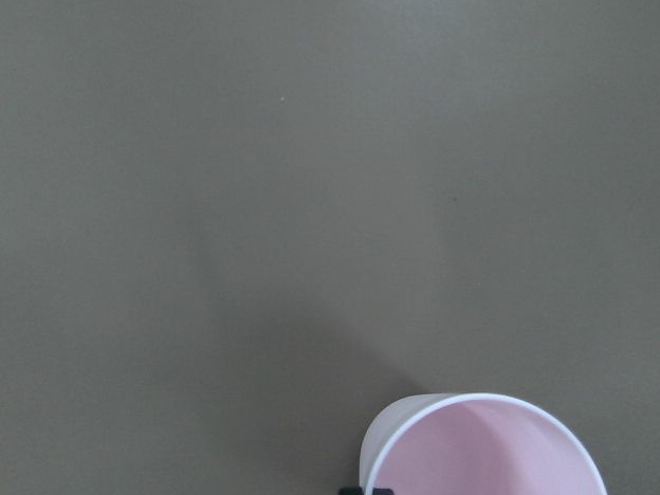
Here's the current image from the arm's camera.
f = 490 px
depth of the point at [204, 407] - 23 cm
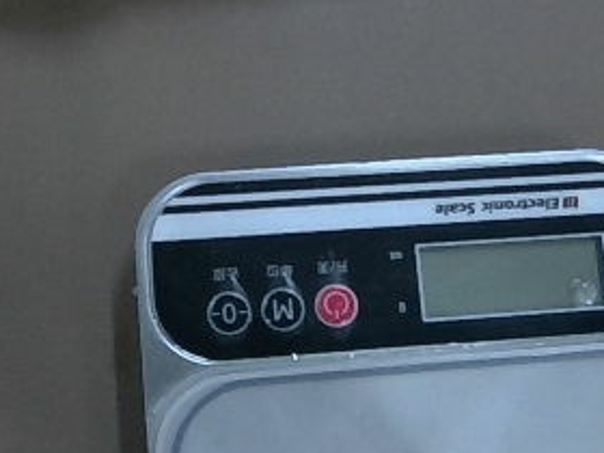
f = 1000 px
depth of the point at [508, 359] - 26 cm
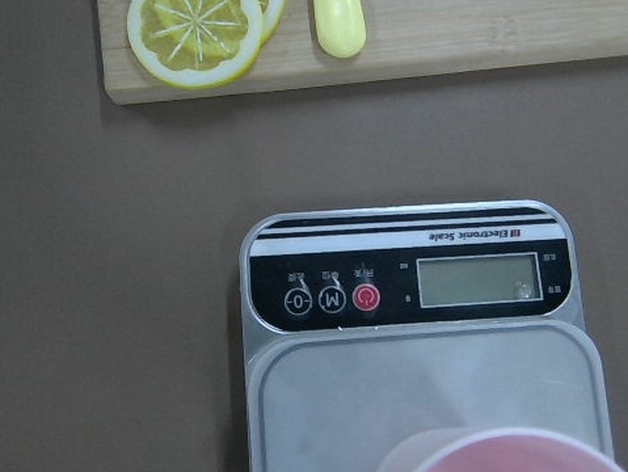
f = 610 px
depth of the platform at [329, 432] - 24 cm
